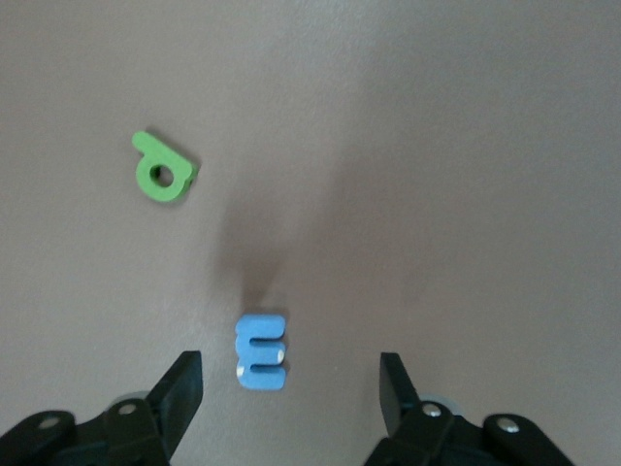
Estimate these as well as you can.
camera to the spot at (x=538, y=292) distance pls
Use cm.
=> Close to 18.6 centimeters.
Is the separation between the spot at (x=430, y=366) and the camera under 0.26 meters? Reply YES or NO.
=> YES
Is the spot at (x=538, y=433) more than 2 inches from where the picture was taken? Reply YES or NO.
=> YES
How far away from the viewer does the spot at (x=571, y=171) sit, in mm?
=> About 178 millimeters from the camera.
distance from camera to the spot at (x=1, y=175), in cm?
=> It's 18.7 centimeters away.
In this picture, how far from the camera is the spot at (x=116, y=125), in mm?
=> Close to 182 millimeters.
